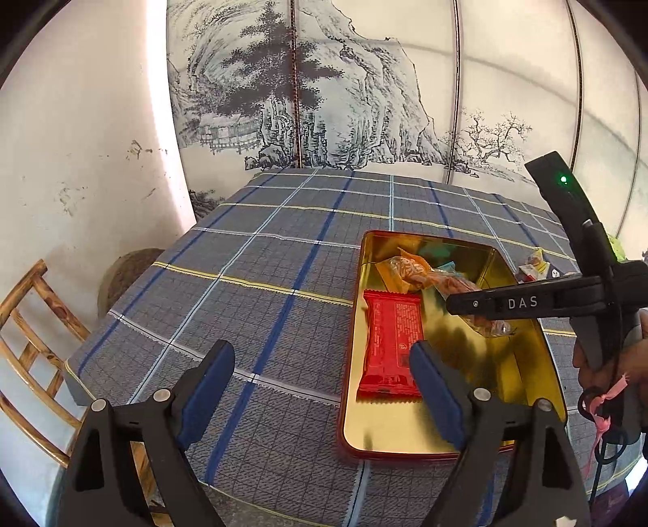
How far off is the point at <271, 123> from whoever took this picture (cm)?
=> 68.1 centimeters
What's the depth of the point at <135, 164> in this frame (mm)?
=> 653 millimeters
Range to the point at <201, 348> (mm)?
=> 215 millimeters
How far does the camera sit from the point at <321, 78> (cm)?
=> 57.0 centimeters
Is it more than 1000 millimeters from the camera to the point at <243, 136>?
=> no
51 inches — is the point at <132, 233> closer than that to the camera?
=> yes
